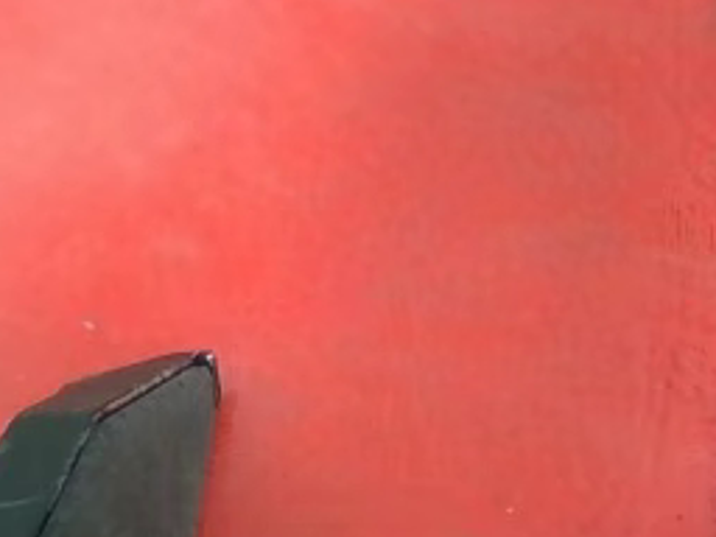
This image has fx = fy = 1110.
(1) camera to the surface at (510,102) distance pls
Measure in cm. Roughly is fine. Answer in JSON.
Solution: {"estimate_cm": 13}
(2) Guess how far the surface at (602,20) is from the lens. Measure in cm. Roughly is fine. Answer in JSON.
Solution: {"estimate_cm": 13}
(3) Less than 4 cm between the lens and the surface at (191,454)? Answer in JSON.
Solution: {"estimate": false}
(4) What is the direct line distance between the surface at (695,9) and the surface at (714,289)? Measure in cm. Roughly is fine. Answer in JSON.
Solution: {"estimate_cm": 4}
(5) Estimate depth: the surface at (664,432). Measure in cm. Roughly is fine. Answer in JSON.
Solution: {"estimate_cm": 10}
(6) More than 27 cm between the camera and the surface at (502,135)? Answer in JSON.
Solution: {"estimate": false}
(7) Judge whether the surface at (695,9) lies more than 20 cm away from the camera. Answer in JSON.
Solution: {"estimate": false}
